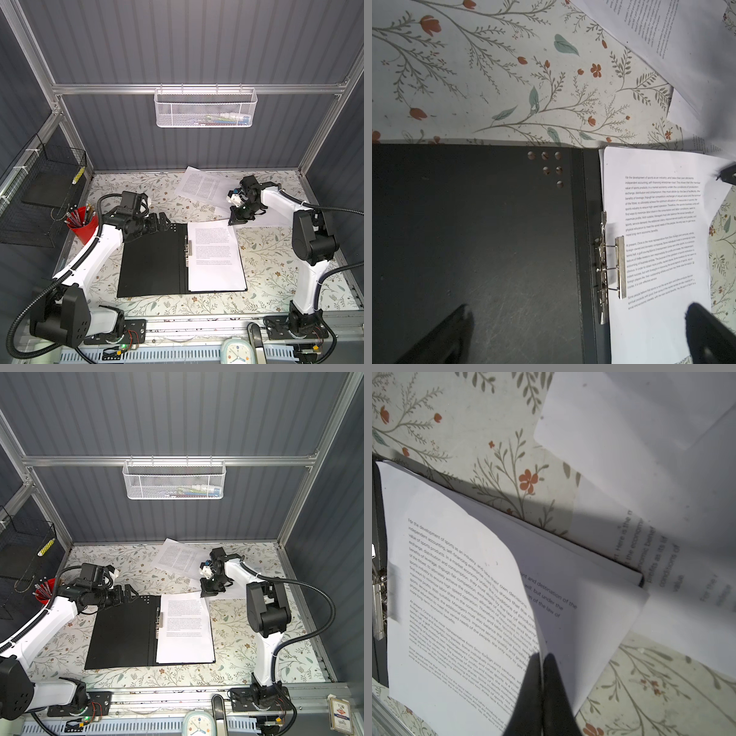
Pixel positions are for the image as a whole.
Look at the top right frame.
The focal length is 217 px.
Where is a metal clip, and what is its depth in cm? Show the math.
Location: (619, 263)
Opposite edges: (596, 268), (625, 267)
Span in the image = √((625 - 596)² + (268 - 267)²) = 29 px
Physical span ≈ 3.4 cm
Distance = focal length × physical span / span in the image = 217 × 3.4 / 29 = 25.4 cm
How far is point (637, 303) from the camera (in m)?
0.29
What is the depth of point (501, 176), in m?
0.21
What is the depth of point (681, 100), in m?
0.34
